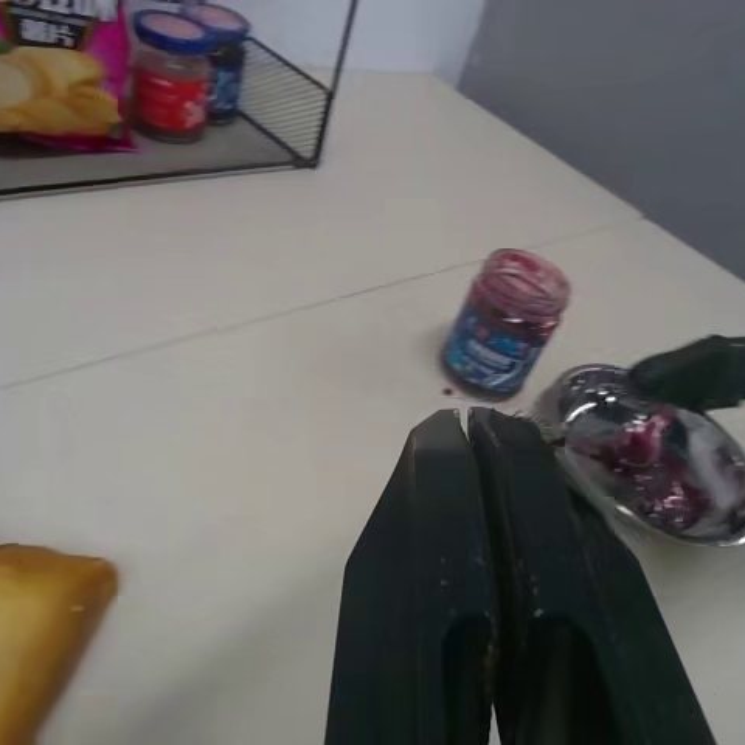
Suppose the picture is rotated 270 degrees clockwise. Is the jar then in the bottom or top half? Answer: top
After turning this image 90 degrees to the right, is the jar in the bottom or top half? Answer: bottom
